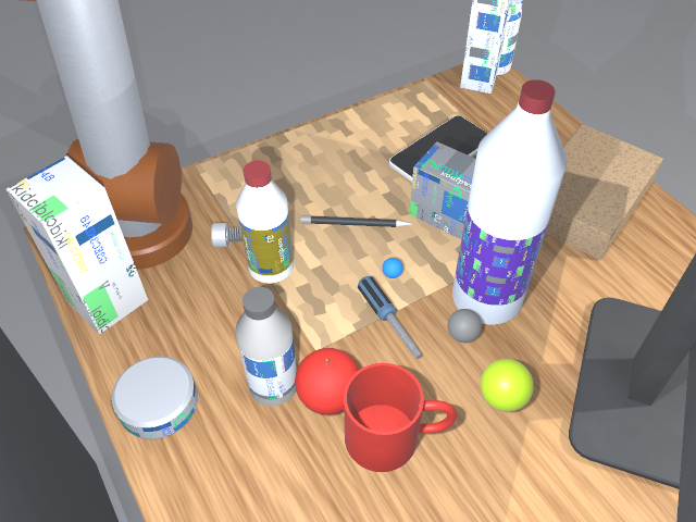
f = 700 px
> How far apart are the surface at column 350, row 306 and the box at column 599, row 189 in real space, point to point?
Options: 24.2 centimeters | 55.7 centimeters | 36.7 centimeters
36.7 centimeters
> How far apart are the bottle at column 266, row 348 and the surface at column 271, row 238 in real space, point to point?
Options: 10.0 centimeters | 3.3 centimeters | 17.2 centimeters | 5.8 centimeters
17.2 centimeters
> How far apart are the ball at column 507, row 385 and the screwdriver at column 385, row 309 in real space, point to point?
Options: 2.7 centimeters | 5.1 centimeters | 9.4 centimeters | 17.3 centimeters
17.3 centimeters
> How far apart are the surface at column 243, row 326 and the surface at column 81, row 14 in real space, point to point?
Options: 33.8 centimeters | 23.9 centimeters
33.8 centimeters
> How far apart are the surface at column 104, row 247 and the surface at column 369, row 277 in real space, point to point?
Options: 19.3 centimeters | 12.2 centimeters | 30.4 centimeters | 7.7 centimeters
30.4 centimeters
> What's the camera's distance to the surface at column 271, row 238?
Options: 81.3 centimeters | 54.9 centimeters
81.3 centimeters
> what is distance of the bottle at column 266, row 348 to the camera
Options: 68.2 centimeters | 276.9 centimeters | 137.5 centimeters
68.2 centimeters
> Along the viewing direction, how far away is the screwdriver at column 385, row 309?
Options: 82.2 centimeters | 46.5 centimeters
82.2 centimeters
